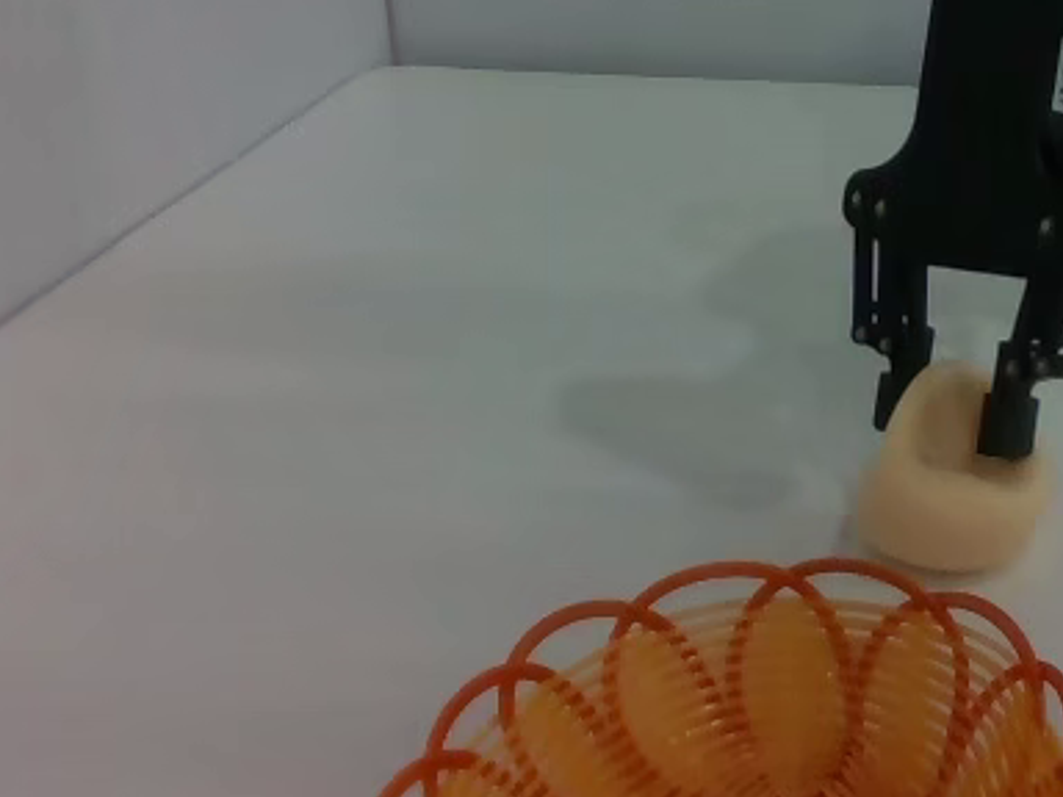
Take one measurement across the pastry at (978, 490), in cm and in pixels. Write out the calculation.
Physical size ~ 5.0 cm
Opposite edges: (883, 438), (1036, 522)
Size in pixels = sqrt((1036 - 883)**2 + (522 - 438)**2) = 175 px
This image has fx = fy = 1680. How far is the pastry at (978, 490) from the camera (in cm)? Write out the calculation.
Distance from the camera = focal length * physical size / size in pixels = 1680 * 5.0 / 175 = 48.0 cm
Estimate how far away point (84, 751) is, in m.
0.42
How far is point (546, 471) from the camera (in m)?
0.54
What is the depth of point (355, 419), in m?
0.57
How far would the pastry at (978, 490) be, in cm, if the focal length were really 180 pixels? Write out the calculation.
Distance from the camera = focal length * physical size / size in pixels = 180 * 5.0 / 175 = 5.1 cm
